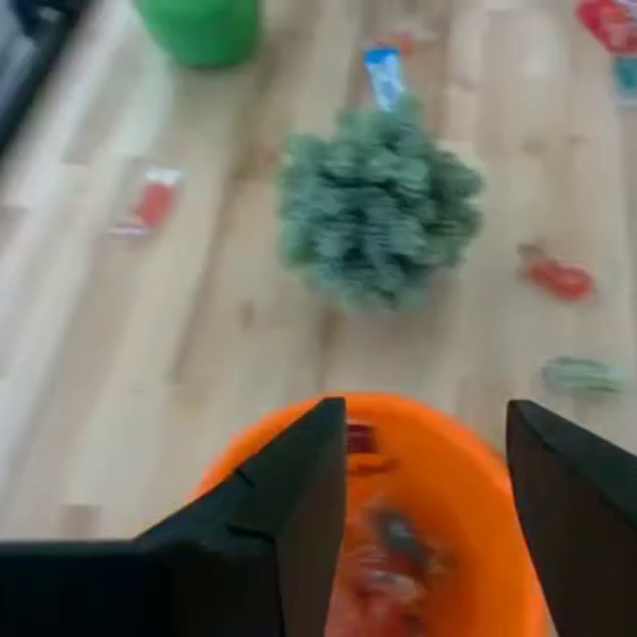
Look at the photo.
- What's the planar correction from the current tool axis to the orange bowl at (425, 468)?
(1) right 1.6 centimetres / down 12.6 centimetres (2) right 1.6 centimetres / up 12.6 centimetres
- 1
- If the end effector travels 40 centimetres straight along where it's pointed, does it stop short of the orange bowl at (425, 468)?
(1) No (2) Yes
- 1
